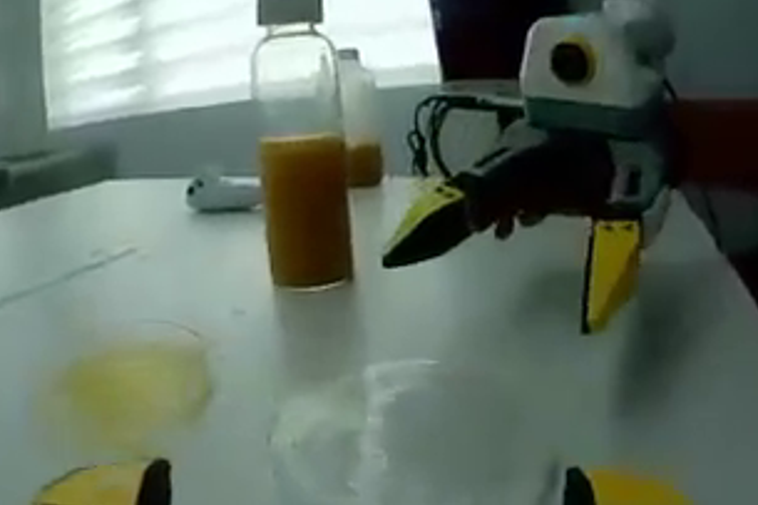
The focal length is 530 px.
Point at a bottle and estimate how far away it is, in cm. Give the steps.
Position in the image: (299, 135)
Edge pixels: (262, 141), (341, 133)
Apparent size = √((341 - 262)² + (141 - 133)²) = 79 px
Real size ≈ 5.7 cm
Distance = focal length × real size / apparent size = 530 × 5.7 / 79 = 38.2 cm
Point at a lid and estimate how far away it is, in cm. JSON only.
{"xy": [282, 6], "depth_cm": 34.1}
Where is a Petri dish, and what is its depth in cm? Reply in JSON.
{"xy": [416, 458], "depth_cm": 20.0}
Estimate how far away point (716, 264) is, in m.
0.354
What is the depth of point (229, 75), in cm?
151.1
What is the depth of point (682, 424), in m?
0.187
